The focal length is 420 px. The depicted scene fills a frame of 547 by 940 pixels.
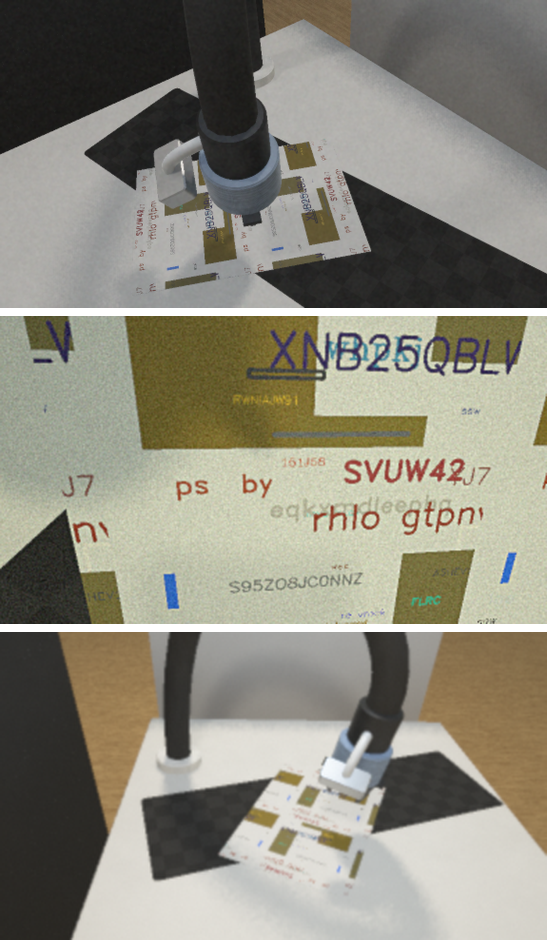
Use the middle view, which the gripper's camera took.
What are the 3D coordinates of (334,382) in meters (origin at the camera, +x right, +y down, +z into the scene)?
(0.019, -0.027, 0.131)

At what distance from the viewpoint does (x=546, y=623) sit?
175mm

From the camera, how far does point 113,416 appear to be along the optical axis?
130 mm

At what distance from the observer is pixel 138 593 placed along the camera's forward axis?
15.1 centimetres

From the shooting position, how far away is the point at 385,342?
0.13m

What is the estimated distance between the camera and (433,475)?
0.474 feet

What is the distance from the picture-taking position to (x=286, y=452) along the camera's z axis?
0.451 ft

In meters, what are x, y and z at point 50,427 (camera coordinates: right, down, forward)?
(-0.063, -0.012, 0.130)

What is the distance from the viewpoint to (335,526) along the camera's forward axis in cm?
14.8

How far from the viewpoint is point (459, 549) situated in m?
0.16

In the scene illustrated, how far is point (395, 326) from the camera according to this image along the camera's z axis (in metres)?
0.13
